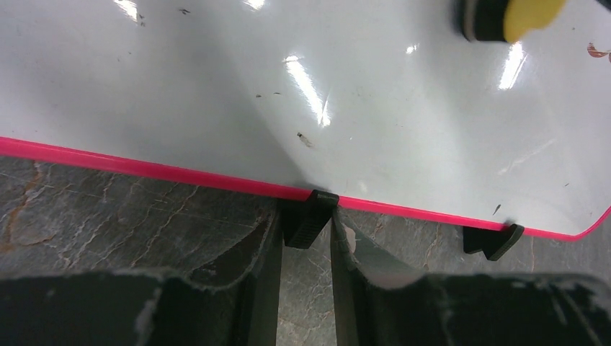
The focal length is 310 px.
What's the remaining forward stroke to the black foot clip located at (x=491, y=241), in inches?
about 0.8 in
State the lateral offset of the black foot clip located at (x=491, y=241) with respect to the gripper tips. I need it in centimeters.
12.8 cm right
